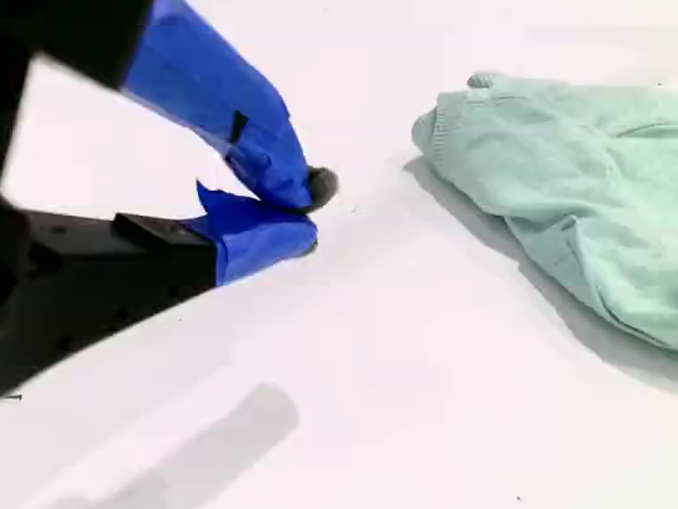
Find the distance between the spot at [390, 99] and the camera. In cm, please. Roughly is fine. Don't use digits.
thirty-three centimetres

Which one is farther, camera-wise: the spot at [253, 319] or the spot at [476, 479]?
the spot at [253, 319]

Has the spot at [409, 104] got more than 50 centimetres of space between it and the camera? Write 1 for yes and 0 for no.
0

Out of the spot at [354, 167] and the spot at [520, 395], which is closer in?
the spot at [520, 395]

